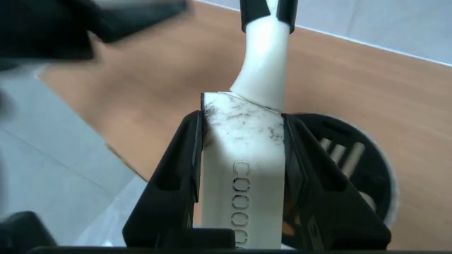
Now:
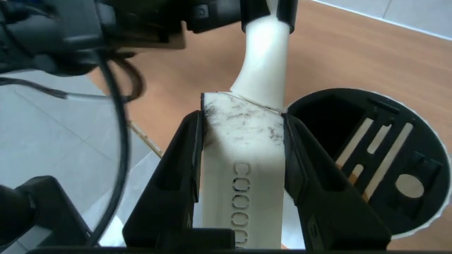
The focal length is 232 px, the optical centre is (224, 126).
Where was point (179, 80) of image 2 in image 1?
[159, 105]
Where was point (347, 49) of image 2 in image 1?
[318, 67]
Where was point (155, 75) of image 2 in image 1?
[136, 101]
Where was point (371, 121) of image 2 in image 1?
[327, 141]
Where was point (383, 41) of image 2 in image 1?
[349, 59]
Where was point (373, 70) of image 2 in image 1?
[342, 86]
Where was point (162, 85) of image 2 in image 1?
[144, 111]
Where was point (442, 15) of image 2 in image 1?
[397, 34]
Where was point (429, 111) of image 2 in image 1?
[394, 123]
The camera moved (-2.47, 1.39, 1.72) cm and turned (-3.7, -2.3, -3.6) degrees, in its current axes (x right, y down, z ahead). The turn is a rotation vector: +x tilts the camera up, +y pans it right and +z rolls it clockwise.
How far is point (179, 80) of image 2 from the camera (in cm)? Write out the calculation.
Same point in image 1: (159, 105)
Lens distortion: small
With the camera's turn undone = (159, 105) rotated by (3.7, 2.3, 3.6) degrees = (170, 86)
Shift in x = 170 - 179 = -9 px, too small to triangulate
Depth by eye ≈ 61.4 cm
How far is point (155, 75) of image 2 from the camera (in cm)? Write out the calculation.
Same point in image 1: (136, 101)
Lens distortion: small
With the camera's turn undone = (136, 101) rotated by (3.7, 2.3, 3.6) degrees = (148, 81)
Shift in x = 148 - 155 = -7 px, too small to triangulate
Depth by eye ≈ 64.4 cm
